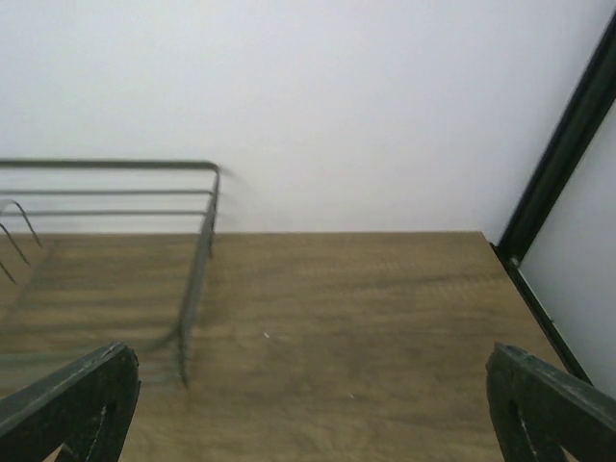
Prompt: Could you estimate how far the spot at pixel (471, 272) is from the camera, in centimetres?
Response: About 47.2cm.

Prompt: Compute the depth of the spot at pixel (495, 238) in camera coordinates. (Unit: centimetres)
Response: 54.6cm, roughly.

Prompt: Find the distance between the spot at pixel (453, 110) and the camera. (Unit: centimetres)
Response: 41.6cm or so.

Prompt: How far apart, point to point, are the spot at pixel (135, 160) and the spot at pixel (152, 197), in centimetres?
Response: Somewhere around 5.5cm.

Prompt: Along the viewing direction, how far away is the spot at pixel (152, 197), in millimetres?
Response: Depth: 475mm.

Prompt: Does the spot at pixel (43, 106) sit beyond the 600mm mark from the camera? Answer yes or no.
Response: no

